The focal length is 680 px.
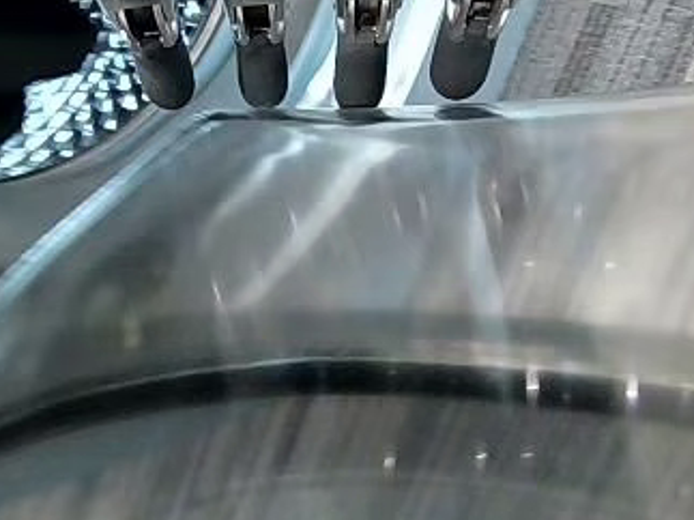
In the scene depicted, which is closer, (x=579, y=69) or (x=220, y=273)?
(x=220, y=273)

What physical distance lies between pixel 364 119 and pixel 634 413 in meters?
0.123

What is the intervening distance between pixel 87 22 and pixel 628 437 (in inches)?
4.66

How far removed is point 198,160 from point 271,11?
0.067 m

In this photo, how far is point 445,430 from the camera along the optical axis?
5.59 inches

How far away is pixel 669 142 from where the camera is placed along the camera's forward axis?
140 mm

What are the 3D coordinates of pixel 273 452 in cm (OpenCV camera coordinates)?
(-1.6, 4.0, 14.1)

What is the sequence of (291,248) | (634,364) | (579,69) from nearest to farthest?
(634,364)
(291,248)
(579,69)

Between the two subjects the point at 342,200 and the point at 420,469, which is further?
the point at 342,200

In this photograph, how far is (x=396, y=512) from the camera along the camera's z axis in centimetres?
13.7

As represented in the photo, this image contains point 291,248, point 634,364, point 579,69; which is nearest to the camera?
point 634,364

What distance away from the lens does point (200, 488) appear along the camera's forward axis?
138mm

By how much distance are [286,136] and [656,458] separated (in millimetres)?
128

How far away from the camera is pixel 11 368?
14.1cm

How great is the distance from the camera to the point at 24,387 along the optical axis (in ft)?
0.461

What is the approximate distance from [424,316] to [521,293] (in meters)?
0.021

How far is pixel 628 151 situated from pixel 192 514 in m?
0.116

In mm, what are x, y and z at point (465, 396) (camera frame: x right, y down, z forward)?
(24, 29, 144)

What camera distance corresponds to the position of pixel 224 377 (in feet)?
0.481

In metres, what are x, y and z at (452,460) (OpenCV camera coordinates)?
(0.021, 0.041, 0.140)

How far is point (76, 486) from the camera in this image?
137 mm

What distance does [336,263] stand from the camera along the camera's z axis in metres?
0.163

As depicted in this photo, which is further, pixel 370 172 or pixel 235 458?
pixel 370 172
